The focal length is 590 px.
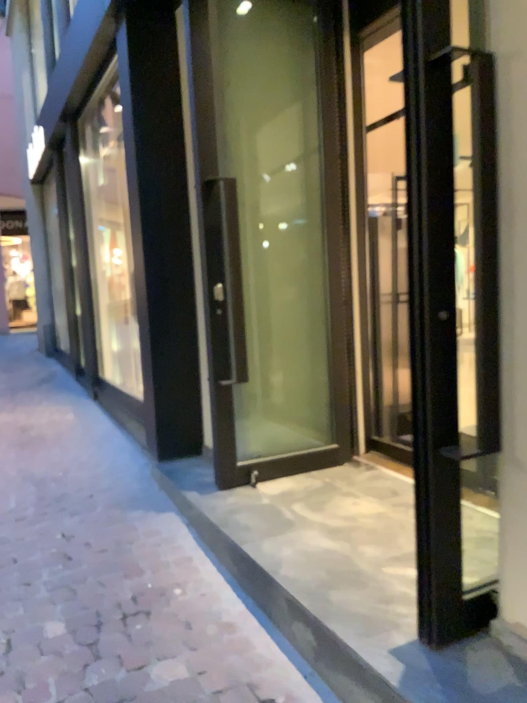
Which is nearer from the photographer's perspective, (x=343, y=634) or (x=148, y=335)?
(x=343, y=634)

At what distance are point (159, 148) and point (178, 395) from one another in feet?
4.76

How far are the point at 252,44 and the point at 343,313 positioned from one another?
1.50m

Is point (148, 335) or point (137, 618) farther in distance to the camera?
point (148, 335)

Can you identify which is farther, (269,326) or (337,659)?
(269,326)

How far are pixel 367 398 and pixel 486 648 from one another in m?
1.60

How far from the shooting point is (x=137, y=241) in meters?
3.43

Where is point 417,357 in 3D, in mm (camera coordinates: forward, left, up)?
(1587, -416, -35)

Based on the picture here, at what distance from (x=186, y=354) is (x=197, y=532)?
1.16 m

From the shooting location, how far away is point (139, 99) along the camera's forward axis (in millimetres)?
3379

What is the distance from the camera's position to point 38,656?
196 cm

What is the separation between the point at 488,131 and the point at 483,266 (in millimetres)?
334

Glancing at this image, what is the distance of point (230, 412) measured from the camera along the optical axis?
3.04 meters

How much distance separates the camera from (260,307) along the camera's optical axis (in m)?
3.20

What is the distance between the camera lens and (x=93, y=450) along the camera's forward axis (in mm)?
4008

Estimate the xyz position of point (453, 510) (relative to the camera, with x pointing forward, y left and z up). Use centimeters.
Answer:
(158, -51, -45)

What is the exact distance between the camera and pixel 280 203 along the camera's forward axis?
3.21 m

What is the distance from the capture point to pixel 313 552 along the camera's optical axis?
2.22 m

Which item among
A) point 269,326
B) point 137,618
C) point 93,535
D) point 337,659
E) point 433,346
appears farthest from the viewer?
point 269,326

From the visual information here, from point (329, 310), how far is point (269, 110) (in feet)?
3.72

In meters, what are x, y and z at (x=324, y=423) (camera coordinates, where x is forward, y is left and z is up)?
(3.43, -0.36, -0.46)

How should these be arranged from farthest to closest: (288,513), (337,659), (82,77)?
(82,77) > (288,513) > (337,659)

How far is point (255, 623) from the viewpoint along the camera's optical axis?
208 centimetres
